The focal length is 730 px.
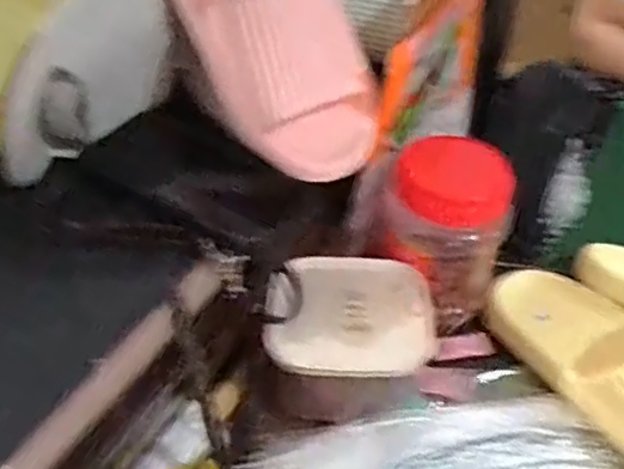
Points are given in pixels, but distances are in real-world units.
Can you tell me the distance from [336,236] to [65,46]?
258mm

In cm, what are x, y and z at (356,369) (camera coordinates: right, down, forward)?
(3.0, 8.9, 49.1)

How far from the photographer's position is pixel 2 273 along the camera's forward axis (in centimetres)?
56.0

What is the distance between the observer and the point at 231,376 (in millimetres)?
553

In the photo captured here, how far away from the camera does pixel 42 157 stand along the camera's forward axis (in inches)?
21.05

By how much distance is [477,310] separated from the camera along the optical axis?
1.946ft

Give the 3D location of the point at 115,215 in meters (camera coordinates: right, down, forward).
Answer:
(-0.158, -0.016, 0.609)

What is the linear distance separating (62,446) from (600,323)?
389 millimetres

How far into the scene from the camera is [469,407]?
20.63 inches

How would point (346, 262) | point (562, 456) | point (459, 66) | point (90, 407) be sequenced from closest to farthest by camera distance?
point (90, 407)
point (562, 456)
point (346, 262)
point (459, 66)

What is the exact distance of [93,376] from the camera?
0.426 m

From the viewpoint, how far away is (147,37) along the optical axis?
1.805 feet

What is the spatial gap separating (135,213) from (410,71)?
26.0 centimetres

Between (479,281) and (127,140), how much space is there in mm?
302

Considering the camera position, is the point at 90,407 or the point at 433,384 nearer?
the point at 90,407

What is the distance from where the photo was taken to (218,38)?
0.503m

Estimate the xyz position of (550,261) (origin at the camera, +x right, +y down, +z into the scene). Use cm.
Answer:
(21.8, 2.5, 65.6)

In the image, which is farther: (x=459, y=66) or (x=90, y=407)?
(x=459, y=66)

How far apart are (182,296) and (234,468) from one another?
11.3 cm

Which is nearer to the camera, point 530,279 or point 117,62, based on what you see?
point 117,62

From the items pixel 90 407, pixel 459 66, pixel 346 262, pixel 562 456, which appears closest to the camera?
pixel 90 407

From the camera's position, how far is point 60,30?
0.478 metres

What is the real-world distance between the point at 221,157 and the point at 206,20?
0.162m
